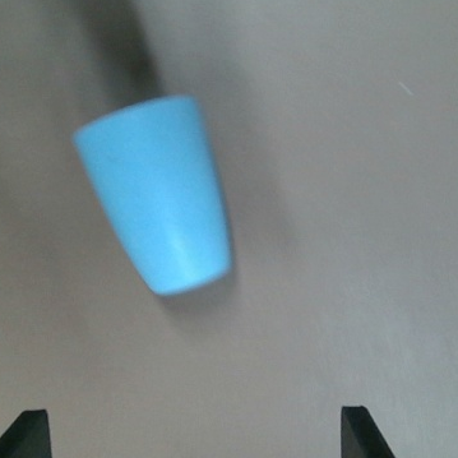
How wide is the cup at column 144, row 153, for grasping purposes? ~7.1 cm
